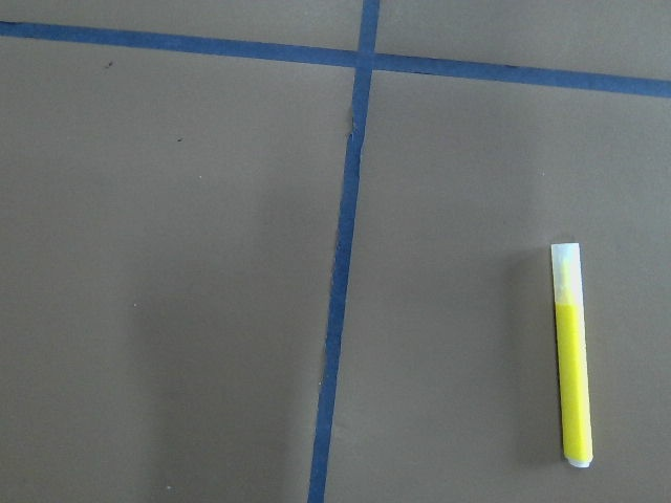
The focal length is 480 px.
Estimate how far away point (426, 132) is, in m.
0.299
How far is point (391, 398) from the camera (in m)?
0.301
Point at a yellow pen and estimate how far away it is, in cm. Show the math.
Pixel: (569, 311)
Endpoints: (565, 243), (579, 467)
Span in pixels = √((579 − 565)² + (467 − 243)²) = 224 px
True span ≈ 13.5 cm
Distance = focal length × true span ÷ span in pixels = 480 × 13.5 ÷ 224 = 28.9 cm
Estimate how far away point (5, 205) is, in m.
0.309
